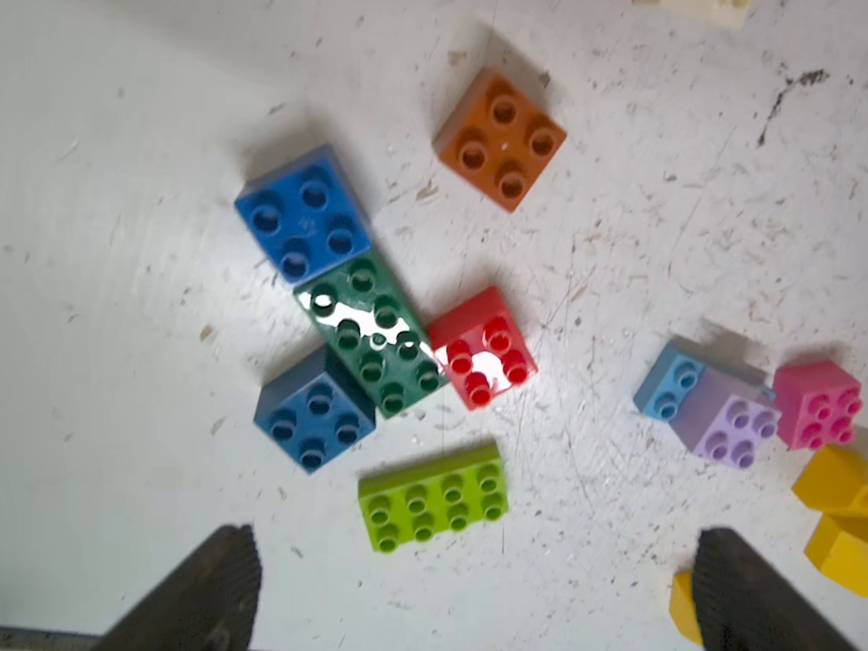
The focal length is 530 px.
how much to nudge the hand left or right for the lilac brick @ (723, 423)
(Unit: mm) 104 mm to the right
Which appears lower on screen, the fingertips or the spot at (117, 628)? the spot at (117, 628)
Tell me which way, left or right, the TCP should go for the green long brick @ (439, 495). left
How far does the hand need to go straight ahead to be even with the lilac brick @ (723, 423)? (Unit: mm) 106 mm
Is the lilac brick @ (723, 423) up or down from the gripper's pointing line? down
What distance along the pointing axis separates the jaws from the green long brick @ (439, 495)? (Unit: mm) 98 mm
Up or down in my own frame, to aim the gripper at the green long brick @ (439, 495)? down
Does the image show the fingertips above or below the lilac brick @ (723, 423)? below
